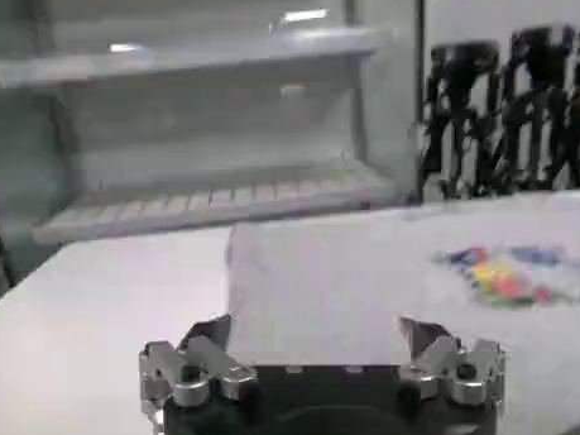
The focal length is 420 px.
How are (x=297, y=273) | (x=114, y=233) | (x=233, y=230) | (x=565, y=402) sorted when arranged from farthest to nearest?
(x=114, y=233) > (x=233, y=230) > (x=297, y=273) > (x=565, y=402)

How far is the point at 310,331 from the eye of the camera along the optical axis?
1.258ft

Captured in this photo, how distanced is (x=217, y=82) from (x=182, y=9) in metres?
0.236

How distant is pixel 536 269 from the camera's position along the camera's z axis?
454 millimetres

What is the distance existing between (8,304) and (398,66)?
915mm

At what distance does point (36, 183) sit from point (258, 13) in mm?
813

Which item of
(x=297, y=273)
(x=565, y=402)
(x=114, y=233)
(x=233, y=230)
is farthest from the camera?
(x=114, y=233)

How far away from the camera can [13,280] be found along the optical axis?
3.015 feet

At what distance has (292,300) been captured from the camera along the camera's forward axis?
442 millimetres

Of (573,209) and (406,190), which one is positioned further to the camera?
(406,190)

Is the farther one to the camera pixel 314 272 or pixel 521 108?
pixel 521 108

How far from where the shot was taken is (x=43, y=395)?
0.339m

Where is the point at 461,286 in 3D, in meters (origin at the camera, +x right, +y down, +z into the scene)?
(0.182, 0.073, 0.439)

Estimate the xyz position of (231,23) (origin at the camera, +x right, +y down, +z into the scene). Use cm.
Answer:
(-17.9, -59.8, 129.5)

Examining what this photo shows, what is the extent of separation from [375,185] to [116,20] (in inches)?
35.89

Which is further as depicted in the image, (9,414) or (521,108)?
(521,108)

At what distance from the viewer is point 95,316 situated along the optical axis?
0.450 meters

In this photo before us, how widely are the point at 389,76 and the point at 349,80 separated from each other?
0.942ft

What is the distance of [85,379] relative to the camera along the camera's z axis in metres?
0.354

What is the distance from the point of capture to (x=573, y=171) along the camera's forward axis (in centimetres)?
134.6

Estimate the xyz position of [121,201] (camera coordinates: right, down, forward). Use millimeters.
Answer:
(-470, -44, 1167)

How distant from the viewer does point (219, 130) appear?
4.403ft

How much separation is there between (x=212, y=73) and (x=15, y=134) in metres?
0.564
